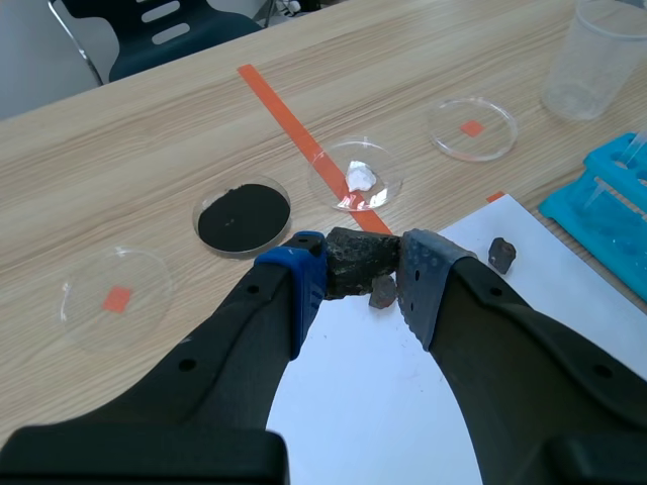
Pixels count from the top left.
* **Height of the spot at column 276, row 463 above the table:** 0.23m
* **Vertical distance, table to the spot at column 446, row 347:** 0.18m
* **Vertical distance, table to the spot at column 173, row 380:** 0.21m
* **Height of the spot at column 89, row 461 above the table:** 0.24m
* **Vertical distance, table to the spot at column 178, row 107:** 0.00m
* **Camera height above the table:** 0.29m
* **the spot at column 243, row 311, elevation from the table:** 0.20m
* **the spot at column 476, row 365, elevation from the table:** 0.19m
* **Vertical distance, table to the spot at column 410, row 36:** 0.00m
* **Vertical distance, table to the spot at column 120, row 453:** 0.24m
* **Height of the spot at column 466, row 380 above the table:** 0.18m
